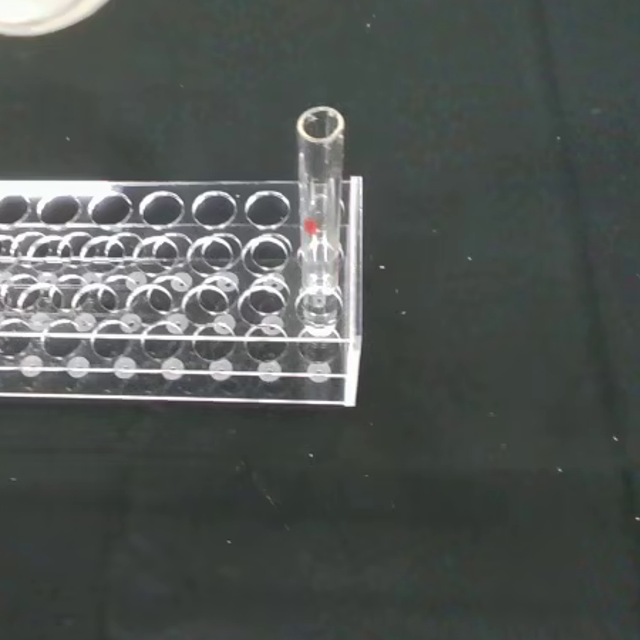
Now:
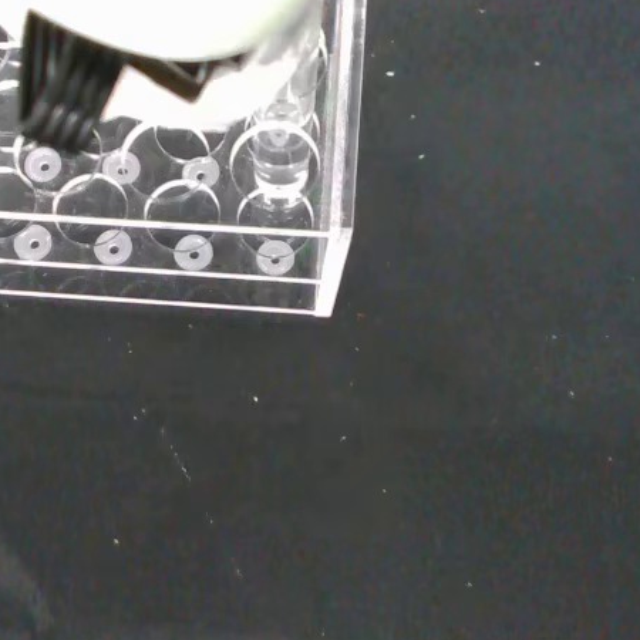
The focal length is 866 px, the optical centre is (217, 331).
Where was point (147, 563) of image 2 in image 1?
[249, 555]
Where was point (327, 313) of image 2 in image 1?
[352, 404]
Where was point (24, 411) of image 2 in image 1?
[170, 467]
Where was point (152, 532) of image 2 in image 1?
[251, 536]
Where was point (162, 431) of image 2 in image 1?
[255, 476]
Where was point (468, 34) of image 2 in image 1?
[427, 242]
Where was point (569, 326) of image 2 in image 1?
[501, 406]
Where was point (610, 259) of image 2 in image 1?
[523, 366]
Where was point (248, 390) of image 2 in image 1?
[306, 450]
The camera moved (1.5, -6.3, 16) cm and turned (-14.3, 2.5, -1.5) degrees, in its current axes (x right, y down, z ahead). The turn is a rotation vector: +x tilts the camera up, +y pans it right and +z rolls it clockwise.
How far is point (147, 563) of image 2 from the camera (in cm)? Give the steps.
Same point in image 1: (249, 555)
Lens distortion: small
Corrected for the turn = (249, 555) rotated by (14.3, -2.5, 1.5) degrees = (208, 334)
Parallax in y = 334 - 563 = -229 px
Pixels from centre = 334 - 331 = 3 px
Depth = (focal length * move down - pixels from centre * move ahead) / parallax = (866 * (-6.3) - 3 * 16) / (-229) = (-5455.8 - 48) / (-229) = -5503.8 / (-229) = 24.0 cm
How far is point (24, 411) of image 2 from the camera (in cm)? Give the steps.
Same point in image 1: (170, 467)
Lens distortion: small
Corrected for the turn = (170, 467) rotated by (14.3, -2.5, 1.5) degrees = (132, 248)
Parallax in y = 248 - 411 = -163 px
Pixels from centre = 248 - 331 = -83 px
Depth = (focal length * move down - pixels from centre * move ahead) / parallax = (866 * (-6.3) - (-83) * 16) / (-163) = (-5455.8 - (-1328)) / (-163) = -4127.8 / (-163) = 25.3 cm
